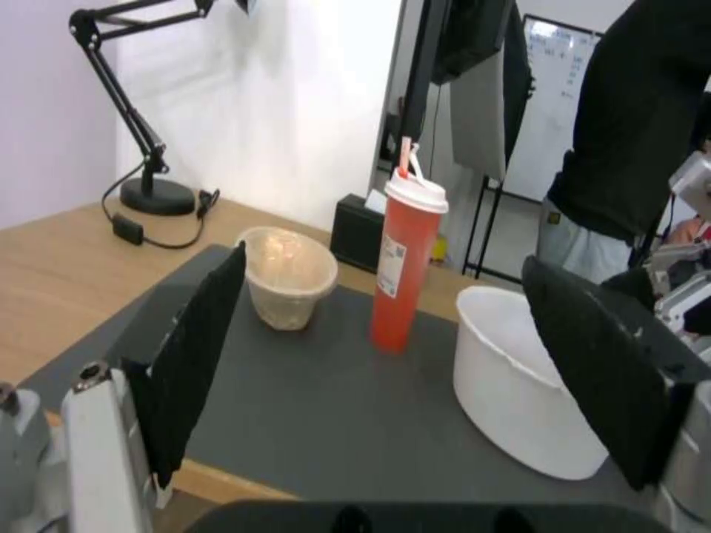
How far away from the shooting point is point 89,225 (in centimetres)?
61.9

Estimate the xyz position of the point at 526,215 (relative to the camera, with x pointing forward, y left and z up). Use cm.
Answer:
(289.1, -140.4, 31.0)

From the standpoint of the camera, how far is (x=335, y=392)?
0.42 meters

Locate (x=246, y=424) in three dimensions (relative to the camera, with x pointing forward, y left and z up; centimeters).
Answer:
(35.2, 10.6, -11.8)

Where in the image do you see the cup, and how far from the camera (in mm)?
[400, 274], 490 mm

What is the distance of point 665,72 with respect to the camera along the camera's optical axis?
103.1 cm

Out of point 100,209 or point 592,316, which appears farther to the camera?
point 100,209

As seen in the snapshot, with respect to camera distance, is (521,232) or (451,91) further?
(521,232)

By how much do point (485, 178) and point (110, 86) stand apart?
8.804 feet

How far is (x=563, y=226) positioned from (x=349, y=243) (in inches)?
35.29

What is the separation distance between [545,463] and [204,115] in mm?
923

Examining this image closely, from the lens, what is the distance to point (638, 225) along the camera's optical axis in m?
1.15

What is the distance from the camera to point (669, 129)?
1.06 m

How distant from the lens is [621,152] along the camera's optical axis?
44.25 inches

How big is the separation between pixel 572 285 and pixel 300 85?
0.87m

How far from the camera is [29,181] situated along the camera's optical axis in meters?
0.89

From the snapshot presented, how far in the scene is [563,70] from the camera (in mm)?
2605

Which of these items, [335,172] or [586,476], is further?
[335,172]
